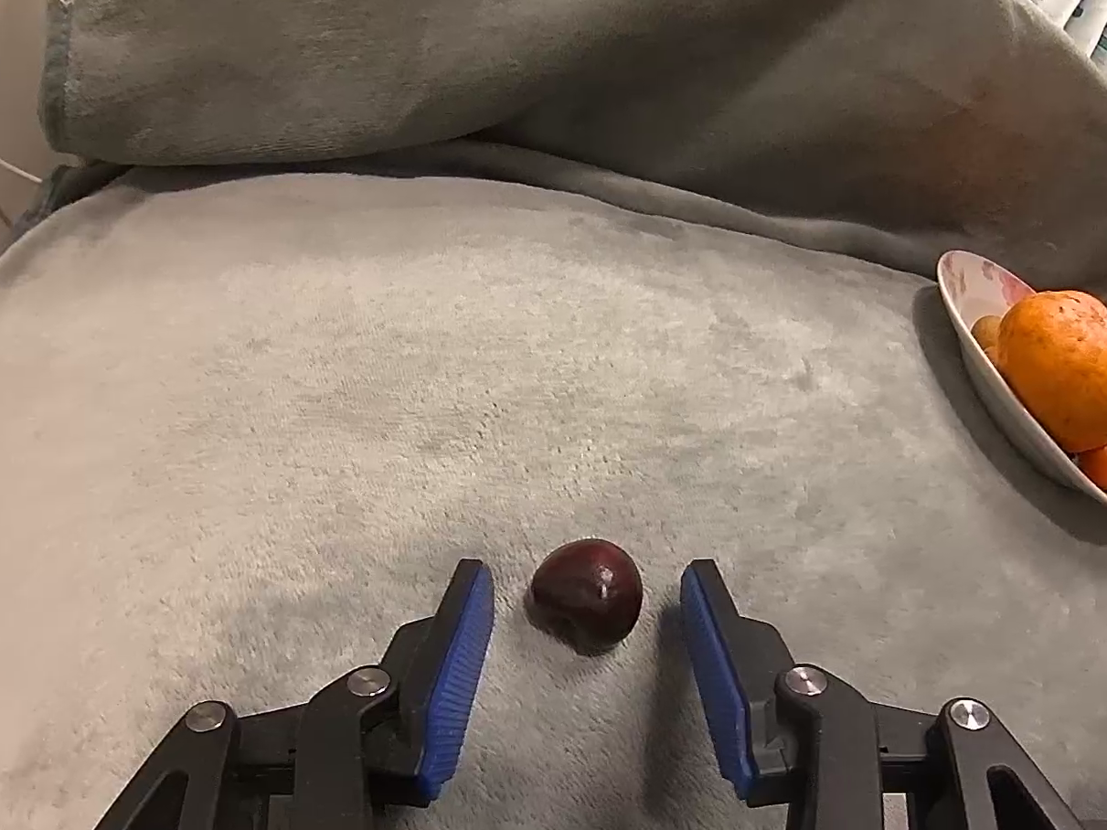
### From which side should air be blown at the plate at pixel (976, 291) to move it toward the photo's middle, right or left?
Right

### If this photo were printed and then turned round through a half circle, which side would the plate at pixel (976, 291) be on, right or left?
Left

